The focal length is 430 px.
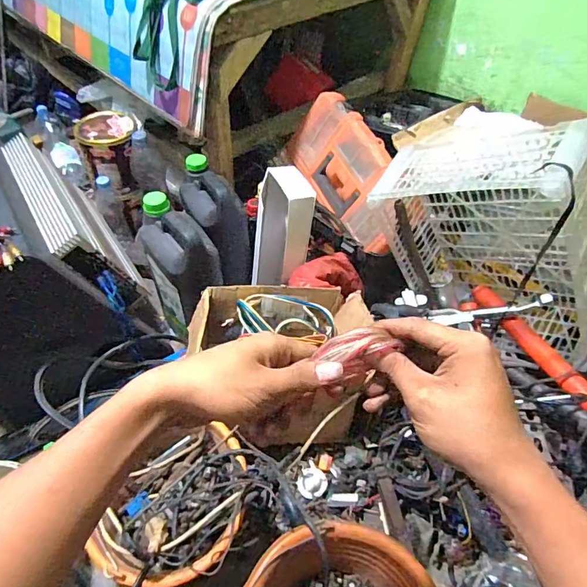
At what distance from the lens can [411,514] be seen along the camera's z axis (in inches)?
29.30

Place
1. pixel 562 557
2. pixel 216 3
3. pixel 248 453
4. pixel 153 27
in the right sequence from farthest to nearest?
1. pixel 153 27
2. pixel 216 3
3. pixel 248 453
4. pixel 562 557

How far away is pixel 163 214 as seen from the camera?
819 millimetres

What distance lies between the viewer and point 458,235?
0.93 meters

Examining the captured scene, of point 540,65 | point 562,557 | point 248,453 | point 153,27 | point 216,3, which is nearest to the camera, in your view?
point 562,557

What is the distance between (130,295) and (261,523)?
48.1 centimetres

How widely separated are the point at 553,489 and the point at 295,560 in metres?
0.50

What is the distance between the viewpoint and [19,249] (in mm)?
618

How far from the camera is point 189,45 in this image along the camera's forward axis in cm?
82.4

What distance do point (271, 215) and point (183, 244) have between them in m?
0.26

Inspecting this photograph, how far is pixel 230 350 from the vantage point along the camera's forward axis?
0.33 meters

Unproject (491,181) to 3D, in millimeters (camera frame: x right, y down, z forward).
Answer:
(284, -162, 647)

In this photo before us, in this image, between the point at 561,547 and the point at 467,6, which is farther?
the point at 467,6

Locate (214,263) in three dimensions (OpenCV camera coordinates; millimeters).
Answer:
(-157, -58, 832)

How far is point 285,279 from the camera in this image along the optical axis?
934 millimetres

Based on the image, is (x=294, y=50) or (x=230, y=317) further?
(x=294, y=50)

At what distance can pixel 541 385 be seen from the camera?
2.556ft

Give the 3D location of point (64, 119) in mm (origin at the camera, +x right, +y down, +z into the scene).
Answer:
(-779, -586, 1413)

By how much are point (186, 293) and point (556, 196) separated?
2.005 feet

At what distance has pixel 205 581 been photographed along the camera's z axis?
700 millimetres

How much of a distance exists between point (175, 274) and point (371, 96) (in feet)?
2.77

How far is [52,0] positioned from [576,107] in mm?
1389

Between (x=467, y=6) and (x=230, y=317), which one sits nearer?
(x=230, y=317)
